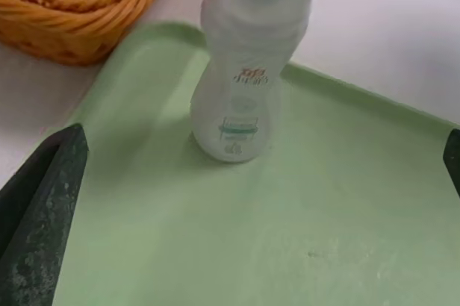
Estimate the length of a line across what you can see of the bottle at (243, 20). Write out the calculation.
Physical size ≈ 4.1 cm
Endpoints: (201, 14), (306, 30)
Apparent size = √((306 - 201)² + (30 - 14)²) = 106 px
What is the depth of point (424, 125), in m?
0.30
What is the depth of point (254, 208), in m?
0.27
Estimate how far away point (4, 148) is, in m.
0.27
